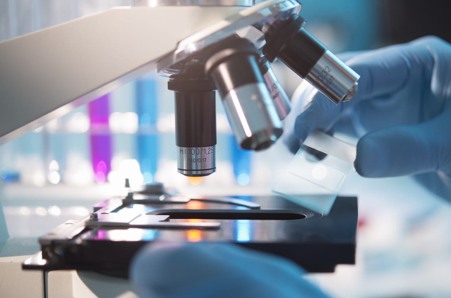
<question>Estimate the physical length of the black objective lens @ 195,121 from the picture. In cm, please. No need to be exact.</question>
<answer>Approximately 5 cm</answer>
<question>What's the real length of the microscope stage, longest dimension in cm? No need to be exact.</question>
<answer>Approximately 13 cm</answer>
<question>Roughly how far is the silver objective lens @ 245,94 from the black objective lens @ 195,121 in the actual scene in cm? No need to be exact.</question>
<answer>Approximately 5 cm</answer>
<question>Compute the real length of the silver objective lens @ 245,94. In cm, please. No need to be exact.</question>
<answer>Approximately 4 cm</answer>
